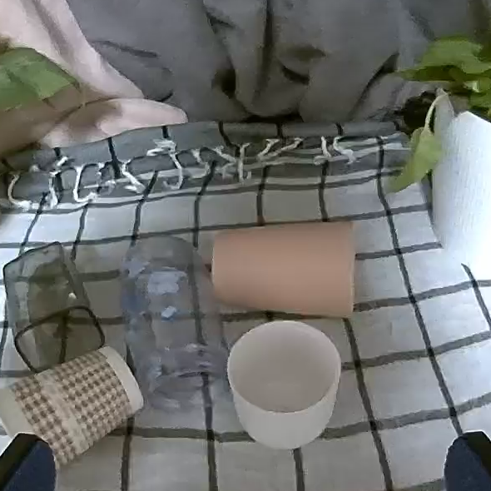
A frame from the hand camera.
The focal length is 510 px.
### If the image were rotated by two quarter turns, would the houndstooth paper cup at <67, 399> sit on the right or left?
right

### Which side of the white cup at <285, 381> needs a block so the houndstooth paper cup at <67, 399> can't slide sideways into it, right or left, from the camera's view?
left

